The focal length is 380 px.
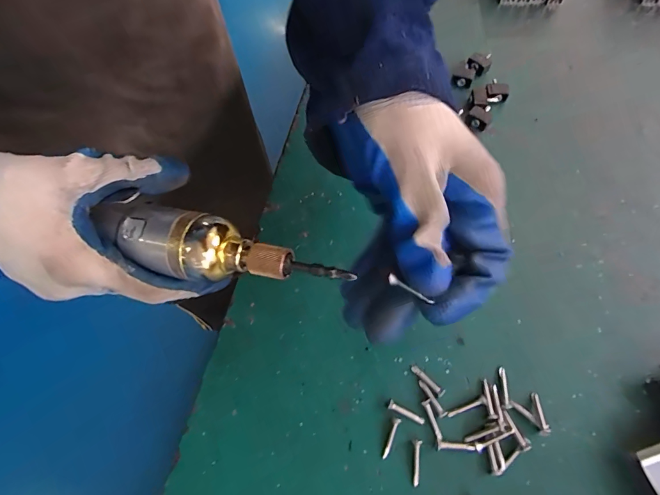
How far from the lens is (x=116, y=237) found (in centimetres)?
22.5

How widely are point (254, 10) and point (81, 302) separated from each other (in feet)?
4.418

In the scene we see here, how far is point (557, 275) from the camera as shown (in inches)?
11.03

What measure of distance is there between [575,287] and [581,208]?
0.070 meters

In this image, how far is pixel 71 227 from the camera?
20.6cm

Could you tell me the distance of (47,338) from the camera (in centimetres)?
141.5

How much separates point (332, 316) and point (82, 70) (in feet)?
1.036

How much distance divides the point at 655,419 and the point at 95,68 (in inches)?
19.99

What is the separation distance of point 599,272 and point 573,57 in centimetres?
21.9

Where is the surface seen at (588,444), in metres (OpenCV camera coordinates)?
(0.158, 0.120, 0.234)

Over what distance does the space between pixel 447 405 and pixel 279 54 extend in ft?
2.351

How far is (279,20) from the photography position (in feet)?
2.400

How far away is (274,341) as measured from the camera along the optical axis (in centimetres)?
26.6

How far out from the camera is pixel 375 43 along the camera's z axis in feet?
0.545

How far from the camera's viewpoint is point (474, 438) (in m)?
0.234

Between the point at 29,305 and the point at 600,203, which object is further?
the point at 29,305

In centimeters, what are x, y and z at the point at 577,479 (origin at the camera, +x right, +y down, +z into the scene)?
(14.6, 13.7, 22.6)

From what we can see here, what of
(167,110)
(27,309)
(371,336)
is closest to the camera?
(371,336)

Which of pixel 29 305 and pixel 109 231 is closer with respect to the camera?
pixel 109 231

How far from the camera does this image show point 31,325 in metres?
1.368

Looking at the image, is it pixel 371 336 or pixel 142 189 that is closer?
pixel 371 336

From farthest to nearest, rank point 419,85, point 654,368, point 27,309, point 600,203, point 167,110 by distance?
point 27,309, point 167,110, point 600,203, point 654,368, point 419,85

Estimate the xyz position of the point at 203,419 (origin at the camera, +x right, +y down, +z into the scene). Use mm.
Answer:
(-82, 111, 247)
